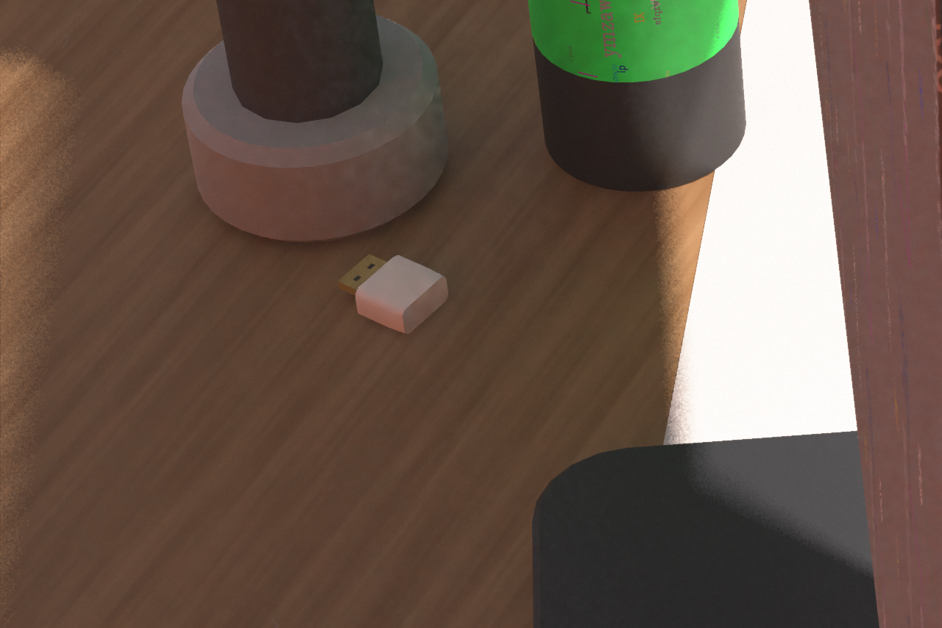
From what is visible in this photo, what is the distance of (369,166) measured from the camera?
1.04 meters

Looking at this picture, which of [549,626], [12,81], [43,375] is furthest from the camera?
[12,81]

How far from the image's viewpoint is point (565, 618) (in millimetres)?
918

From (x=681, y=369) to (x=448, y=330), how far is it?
0.227ft

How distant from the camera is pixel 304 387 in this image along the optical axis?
101.1 cm

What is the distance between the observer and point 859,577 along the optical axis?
0.92 metres

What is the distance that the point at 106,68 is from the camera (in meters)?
1.13

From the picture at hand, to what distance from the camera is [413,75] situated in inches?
41.59

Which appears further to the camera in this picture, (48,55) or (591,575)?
(48,55)

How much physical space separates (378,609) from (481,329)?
0.11 meters

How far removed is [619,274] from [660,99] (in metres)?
0.05

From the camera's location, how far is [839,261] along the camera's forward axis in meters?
0.81

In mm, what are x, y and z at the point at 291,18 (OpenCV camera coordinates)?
(-50, -83, 1021)

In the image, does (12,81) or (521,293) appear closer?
(521,293)

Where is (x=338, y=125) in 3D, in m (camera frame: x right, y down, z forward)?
(-0.038, -0.054, 1.042)

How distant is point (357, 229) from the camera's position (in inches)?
41.45

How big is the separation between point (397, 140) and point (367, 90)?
0.062ft
